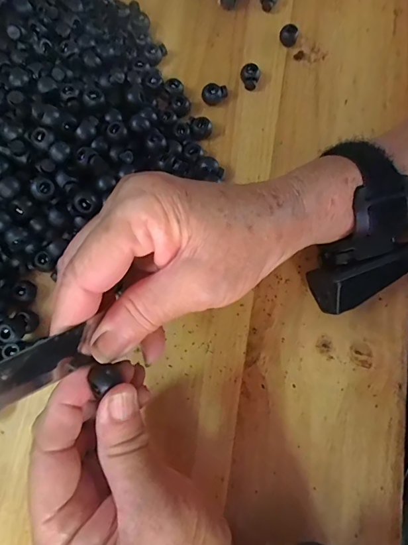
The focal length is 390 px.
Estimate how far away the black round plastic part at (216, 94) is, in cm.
30.6
